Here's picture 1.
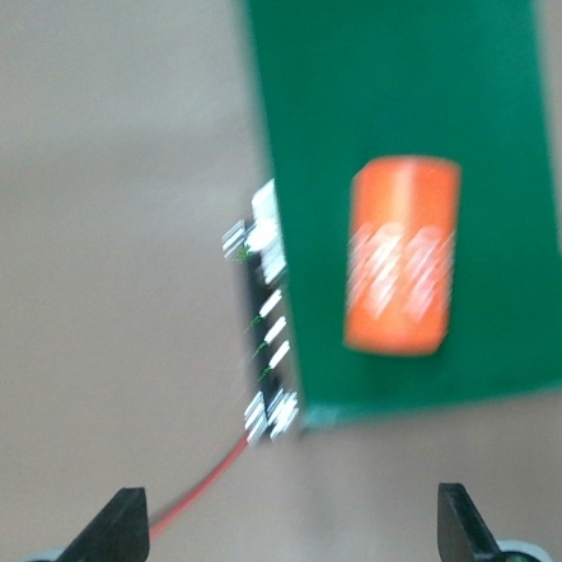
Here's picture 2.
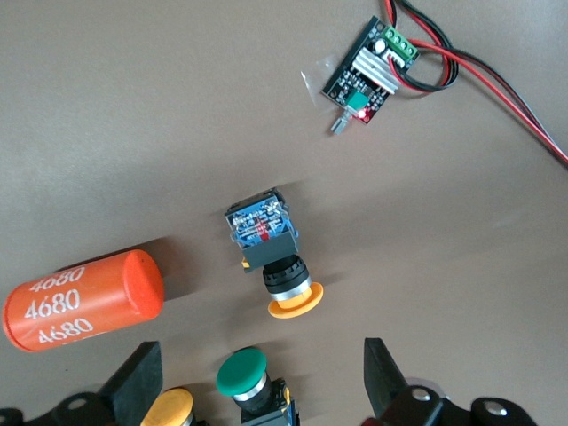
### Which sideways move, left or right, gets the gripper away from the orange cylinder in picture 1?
Left

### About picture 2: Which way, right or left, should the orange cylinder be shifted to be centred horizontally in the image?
Right

